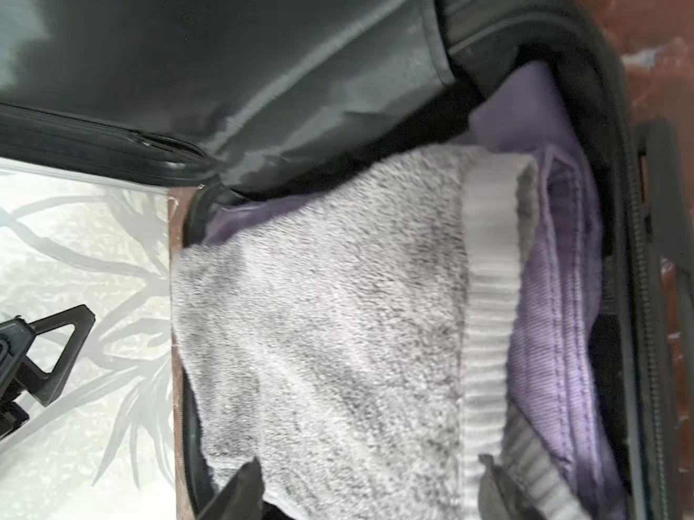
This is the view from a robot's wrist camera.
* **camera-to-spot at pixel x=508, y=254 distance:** 12 centimeters
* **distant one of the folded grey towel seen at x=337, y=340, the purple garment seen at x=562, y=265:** the folded grey towel
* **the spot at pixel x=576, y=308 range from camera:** 13 centimeters
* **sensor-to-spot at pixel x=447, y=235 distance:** 13 centimeters
